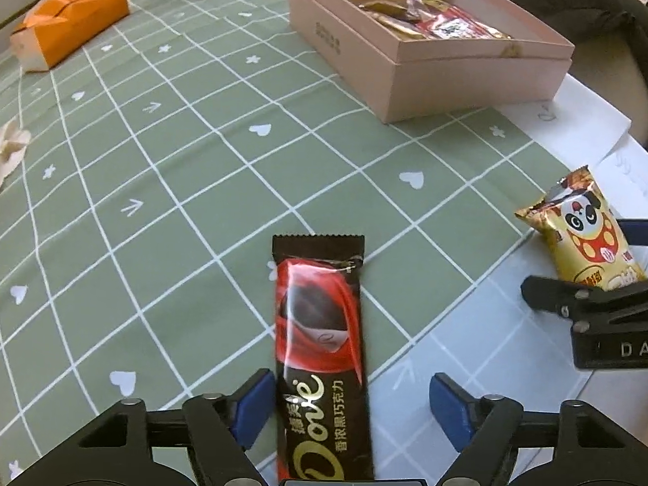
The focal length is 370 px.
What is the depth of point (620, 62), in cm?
42.3
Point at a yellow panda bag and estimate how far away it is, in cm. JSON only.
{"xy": [574, 218], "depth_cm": 18.4}
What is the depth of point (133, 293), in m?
0.175
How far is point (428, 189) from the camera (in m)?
0.218
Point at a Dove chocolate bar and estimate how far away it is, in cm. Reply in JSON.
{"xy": [321, 382], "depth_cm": 15.5}
